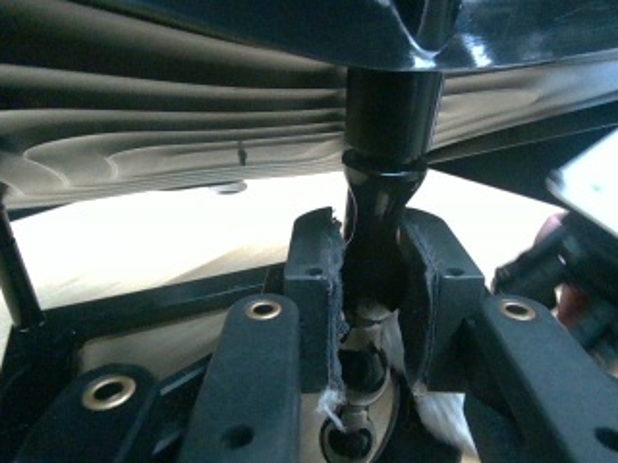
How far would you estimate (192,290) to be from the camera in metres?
0.335

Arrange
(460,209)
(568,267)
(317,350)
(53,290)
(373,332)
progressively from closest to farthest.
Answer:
(317,350) → (373,332) → (568,267) → (53,290) → (460,209)

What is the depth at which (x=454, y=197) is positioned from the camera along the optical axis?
53.7 centimetres

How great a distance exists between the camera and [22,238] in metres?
0.406

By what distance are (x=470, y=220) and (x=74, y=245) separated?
41.5cm

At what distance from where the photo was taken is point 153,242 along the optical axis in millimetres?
411

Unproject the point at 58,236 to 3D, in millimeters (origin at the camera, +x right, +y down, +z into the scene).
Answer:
(-241, 5, 414)

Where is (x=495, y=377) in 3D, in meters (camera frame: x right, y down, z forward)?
(0.029, 0.022, 0.063)

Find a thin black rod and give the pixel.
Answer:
[6,265]

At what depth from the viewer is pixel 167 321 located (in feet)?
1.036

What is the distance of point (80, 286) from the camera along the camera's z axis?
0.346 m

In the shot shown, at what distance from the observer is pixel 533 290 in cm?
24.5

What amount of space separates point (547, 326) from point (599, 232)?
176 millimetres

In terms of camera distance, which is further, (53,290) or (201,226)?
(201,226)

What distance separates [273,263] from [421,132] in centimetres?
31.0

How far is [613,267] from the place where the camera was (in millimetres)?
210

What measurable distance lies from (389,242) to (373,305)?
0.62 inches

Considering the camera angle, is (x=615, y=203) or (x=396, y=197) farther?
(x=615, y=203)

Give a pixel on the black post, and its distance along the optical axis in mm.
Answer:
[381, 145], 84 mm
